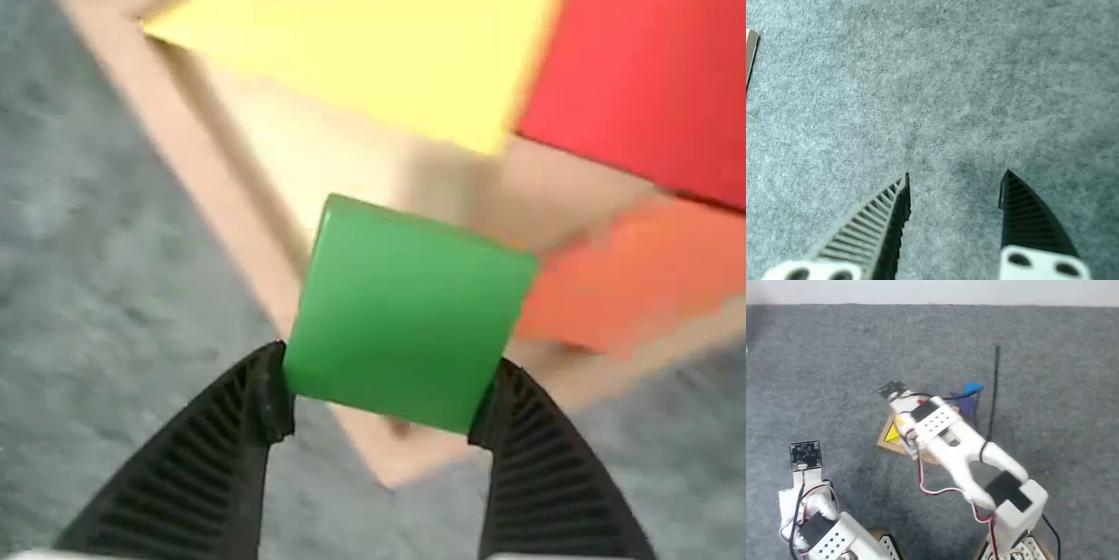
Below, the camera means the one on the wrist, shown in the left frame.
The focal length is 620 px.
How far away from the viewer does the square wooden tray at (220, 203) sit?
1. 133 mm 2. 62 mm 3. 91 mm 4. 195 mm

1. 133 mm

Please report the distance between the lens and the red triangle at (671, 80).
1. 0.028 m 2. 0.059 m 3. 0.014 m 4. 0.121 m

4. 0.121 m

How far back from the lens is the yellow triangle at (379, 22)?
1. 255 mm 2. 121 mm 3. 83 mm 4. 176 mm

2. 121 mm

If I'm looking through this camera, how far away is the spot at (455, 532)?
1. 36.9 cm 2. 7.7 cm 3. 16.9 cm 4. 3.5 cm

3. 16.9 cm

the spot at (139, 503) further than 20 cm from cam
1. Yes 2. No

2. No

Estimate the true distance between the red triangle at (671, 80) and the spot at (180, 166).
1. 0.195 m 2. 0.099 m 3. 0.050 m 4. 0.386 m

2. 0.099 m

